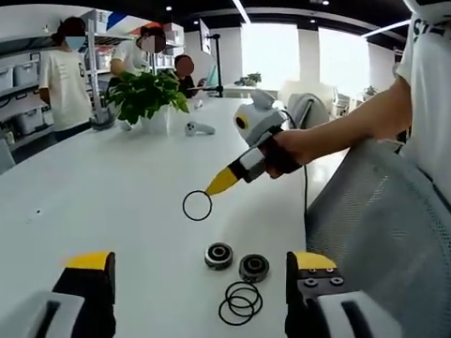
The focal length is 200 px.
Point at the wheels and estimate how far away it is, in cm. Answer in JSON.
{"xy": [218, 256], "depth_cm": 25.8}
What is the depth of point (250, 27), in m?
4.538
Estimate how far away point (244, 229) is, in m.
0.333
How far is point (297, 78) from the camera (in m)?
4.708
